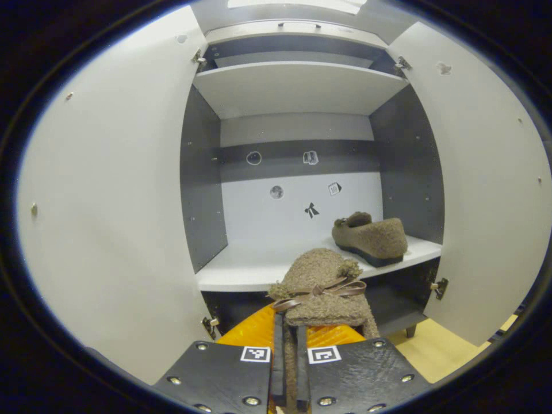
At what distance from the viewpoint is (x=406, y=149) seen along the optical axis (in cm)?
36.8

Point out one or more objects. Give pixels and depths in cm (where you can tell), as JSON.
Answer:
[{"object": "matching slipper", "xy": [371, 237], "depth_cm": 25.5}, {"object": "white shelf", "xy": [238, 270], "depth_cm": 30.9}, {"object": "ribbon bow", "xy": [319, 290]}]

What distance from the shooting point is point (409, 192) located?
0.390 meters

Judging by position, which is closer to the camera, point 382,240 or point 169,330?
point 169,330

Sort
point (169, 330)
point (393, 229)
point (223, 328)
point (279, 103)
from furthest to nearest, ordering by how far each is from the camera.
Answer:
point (279, 103) > point (223, 328) > point (393, 229) > point (169, 330)

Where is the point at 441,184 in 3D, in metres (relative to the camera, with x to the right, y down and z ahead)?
(0.345, -0.056, 0.265)

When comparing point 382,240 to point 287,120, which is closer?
point 382,240

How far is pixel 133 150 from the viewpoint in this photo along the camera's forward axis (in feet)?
0.469

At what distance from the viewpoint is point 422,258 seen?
24.3 centimetres

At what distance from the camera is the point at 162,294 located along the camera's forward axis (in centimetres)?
16.5

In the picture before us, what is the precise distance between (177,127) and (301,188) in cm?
38.7

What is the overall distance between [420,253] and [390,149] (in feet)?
1.172

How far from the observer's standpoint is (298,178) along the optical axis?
1.746 feet

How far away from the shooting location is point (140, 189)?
0.525 ft

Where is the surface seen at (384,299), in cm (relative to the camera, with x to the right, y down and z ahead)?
(28.5, 28.1, 36.6)

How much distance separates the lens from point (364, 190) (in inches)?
20.81

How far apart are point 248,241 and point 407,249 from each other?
1.423ft

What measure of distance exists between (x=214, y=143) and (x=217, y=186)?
14.1 cm
